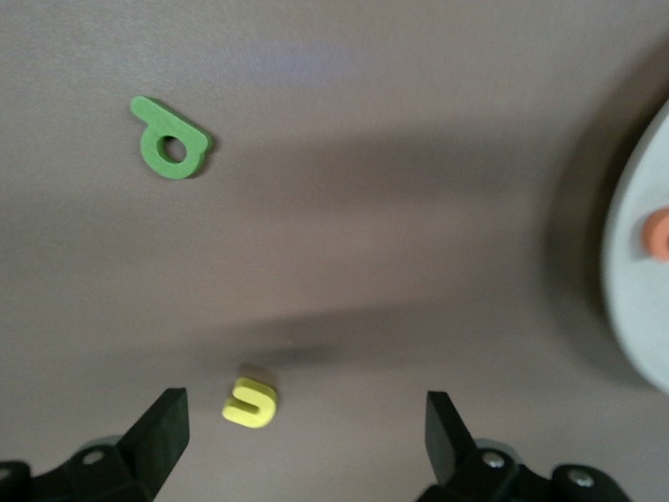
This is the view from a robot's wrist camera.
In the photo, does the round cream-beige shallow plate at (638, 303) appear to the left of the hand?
no
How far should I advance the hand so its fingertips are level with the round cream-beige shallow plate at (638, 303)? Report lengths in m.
0.037 meters forward.
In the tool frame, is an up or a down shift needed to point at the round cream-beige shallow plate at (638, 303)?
Up.
